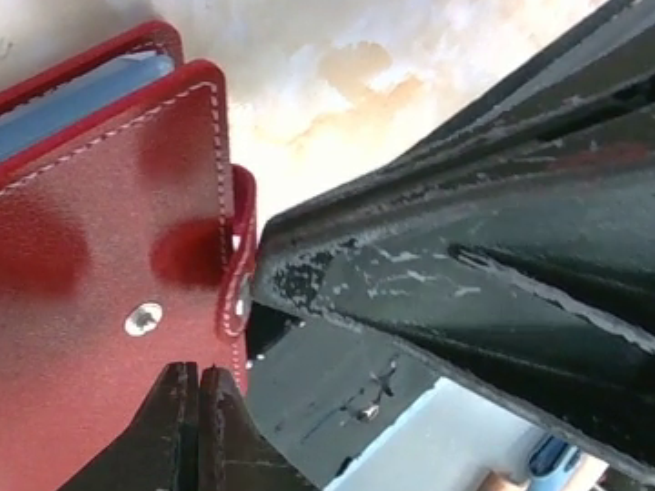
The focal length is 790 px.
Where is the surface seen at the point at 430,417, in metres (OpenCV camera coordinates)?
(0.049, 0.086, 0.403)

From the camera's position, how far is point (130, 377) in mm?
164

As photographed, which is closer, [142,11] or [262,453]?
[262,453]

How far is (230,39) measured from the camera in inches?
6.65

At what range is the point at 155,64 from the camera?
0.144 metres

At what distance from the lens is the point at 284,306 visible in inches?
5.62

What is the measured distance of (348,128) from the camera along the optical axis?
22.3 cm

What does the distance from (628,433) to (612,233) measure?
1.50 inches

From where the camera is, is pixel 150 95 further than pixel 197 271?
No

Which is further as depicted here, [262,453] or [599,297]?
[599,297]

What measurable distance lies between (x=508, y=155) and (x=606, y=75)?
0.77 inches

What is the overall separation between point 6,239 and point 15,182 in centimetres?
1.0

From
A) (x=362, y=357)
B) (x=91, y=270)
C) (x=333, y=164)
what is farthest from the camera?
(x=362, y=357)

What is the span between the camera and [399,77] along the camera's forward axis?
0.753ft

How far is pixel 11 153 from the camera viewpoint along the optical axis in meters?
0.126

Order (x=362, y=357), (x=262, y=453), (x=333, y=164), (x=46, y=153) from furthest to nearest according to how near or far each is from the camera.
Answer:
(x=362, y=357) > (x=333, y=164) > (x=46, y=153) > (x=262, y=453)

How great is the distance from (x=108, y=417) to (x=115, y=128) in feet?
0.235

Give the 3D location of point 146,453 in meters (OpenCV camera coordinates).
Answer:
(-0.022, 0.026, 0.094)

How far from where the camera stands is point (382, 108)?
0.231 metres

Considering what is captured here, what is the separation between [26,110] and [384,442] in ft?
0.909

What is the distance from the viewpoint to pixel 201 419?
0.109 m

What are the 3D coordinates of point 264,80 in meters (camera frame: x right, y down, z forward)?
(-0.015, -0.038, 0.184)

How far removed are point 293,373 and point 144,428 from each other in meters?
0.167
